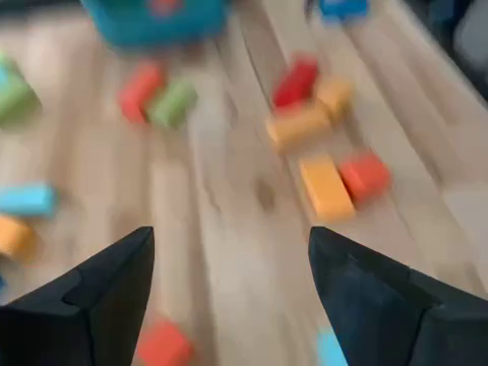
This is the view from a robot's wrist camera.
[request] From the camera's view, which of the two is not the leftmost: the green block @ x=170, y=106 or the orange block @ x=323, y=184? Return JSON.
[reply] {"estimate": "the orange block"}
[request] Sweeping a sheet leftward across the whole view, which ends up covered first: the orange block @ x=323, y=184 or the green block @ x=170, y=106? Return JSON.
[reply] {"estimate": "the orange block"}
[request] To bring the red block @ x=292, y=93 within the gripper's grasp, should the gripper travel toward the camera image's right side? Return JSON.
[reply] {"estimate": "yes"}
